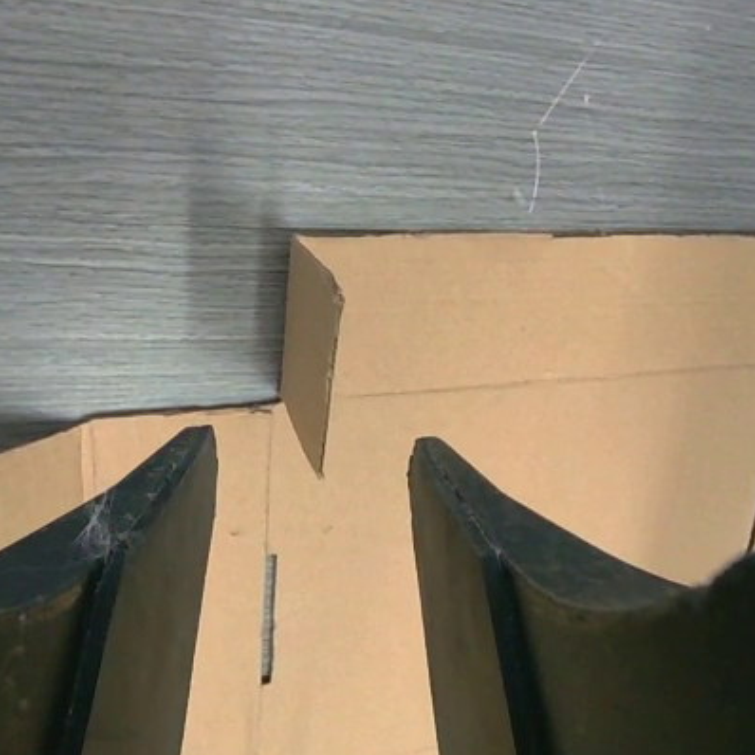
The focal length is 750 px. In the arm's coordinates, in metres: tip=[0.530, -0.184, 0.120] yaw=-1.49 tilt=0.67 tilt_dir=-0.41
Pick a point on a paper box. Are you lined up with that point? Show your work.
Paper box: at (691, 397)
Spot straight below the gripper: (196, 315)
Error right in the picture ≈ 0.219 m
Error up in the picture ≈ -0.054 m
Picture right, in the arm's axes = (cos(yaw), sin(yaw)) = (cos(-1.49), sin(-1.49)) = (0.081, -0.997)
Picture up, in the arm's axes = (-sin(yaw), cos(yaw)) = (0.997, 0.081)
Move = error right × picture right + error up × picture up = 0.219 × (0.081, -0.997) + (-0.054) × (0.997, 0.081) = (-0.036, -0.223) m
New position = tip + move = (0.530, -0.184) + (-0.036, -0.223) = (0.494, -0.407) m
Distance to move = √((-0.036)² + (-0.223)²) = 0.226 m
Lined up (within 0.02 m)? 0.226 ≥ 0.02, so no
